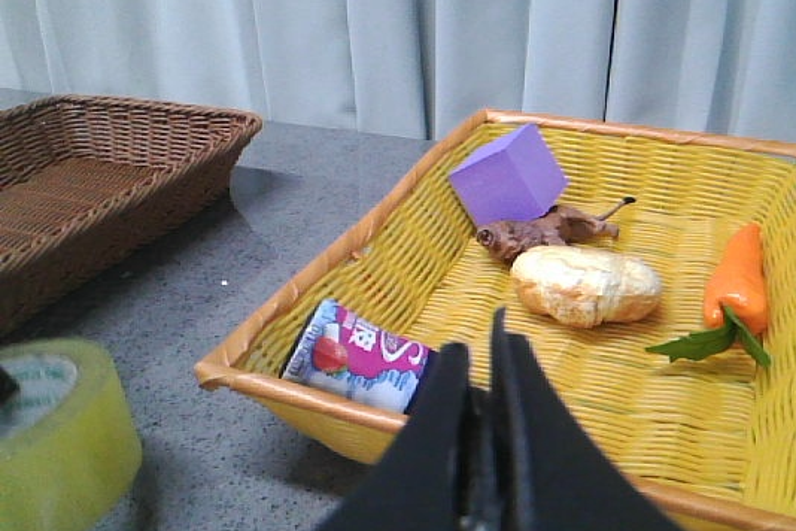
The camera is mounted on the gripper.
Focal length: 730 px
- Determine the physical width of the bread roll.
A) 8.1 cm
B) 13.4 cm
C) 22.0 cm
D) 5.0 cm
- D) 5.0 cm
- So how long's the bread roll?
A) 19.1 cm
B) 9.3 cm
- B) 9.3 cm
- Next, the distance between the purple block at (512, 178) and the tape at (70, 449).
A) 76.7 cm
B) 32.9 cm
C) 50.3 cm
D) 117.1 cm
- B) 32.9 cm
